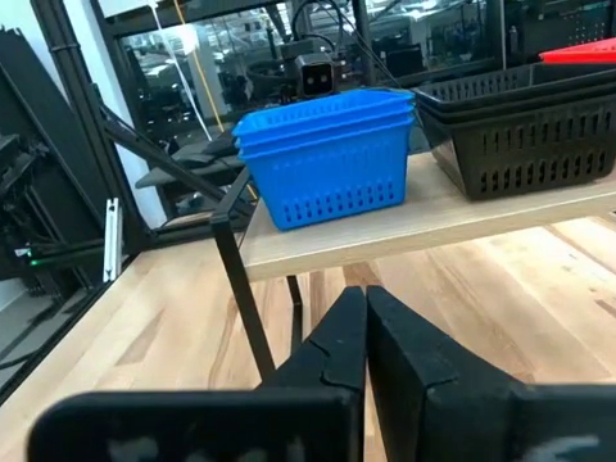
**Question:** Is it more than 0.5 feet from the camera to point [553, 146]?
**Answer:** Yes

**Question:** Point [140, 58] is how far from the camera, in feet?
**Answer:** About 11.6 feet

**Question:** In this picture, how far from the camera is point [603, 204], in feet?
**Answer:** About 0.8 feet

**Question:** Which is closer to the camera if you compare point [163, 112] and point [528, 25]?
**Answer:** Point [528, 25]

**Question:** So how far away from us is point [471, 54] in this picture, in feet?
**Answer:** About 10.5 feet

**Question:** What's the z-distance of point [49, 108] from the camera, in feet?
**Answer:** About 9.2 feet

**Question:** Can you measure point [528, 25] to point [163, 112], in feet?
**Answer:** About 9.4 feet

